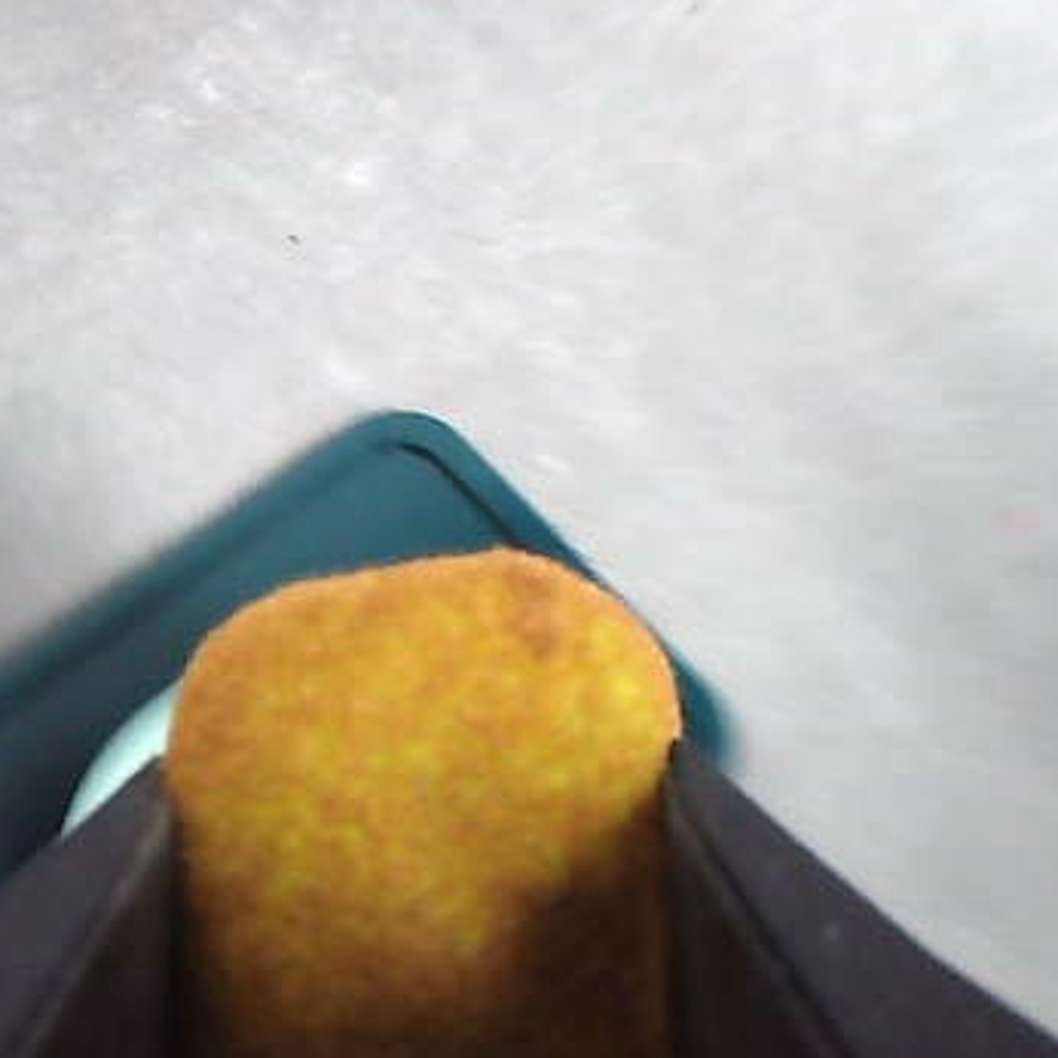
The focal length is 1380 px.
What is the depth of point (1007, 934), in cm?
41.5
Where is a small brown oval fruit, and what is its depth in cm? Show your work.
Position in the image: (414, 759)
Edge pixels: (184, 869), (662, 869)
Size in the image = 662 − 184 = 478 px
True size ≈ 3.5 cm
Depth = focal length × true size ÷ size in the image = 1380 × 3.5 ÷ 478 = 10.1 cm
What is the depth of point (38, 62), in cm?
51.6
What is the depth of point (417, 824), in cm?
9.7
